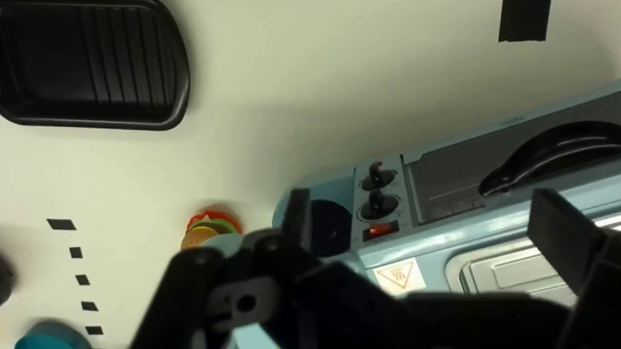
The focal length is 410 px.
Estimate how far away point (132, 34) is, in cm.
46.4
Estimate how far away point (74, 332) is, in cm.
66.4
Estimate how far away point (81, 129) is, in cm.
52.0
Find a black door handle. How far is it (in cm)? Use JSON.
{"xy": [579, 144], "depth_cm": 29.7}
